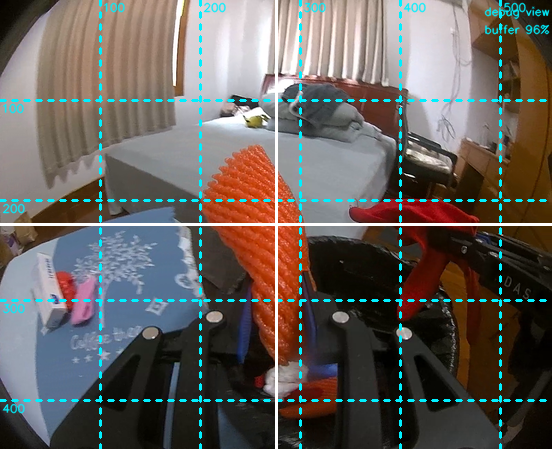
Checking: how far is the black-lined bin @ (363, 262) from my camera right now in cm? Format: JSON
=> {"estimate_cm": 33.2}
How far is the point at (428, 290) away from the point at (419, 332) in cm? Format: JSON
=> {"estimate_cm": 17.1}
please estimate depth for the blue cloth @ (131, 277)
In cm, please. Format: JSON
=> {"estimate_cm": 25.7}
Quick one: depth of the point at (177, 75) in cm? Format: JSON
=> {"estimate_cm": 175.2}
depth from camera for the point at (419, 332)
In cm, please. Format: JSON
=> {"estimate_cm": 23.0}
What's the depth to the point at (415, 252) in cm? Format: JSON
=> {"estimate_cm": 109.0}
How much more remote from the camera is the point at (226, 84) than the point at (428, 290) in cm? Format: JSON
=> {"estimate_cm": 228.5}
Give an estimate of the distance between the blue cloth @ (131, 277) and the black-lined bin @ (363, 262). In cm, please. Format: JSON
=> {"estimate_cm": 37.0}
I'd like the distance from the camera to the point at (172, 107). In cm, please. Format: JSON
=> {"estimate_cm": 182.3}
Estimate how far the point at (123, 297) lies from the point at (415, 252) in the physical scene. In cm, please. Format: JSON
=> {"estimate_cm": 136.6}
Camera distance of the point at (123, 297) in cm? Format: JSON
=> {"estimate_cm": 22.6}
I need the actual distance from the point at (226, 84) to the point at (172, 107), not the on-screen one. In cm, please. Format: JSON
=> {"estimate_cm": 99.7}
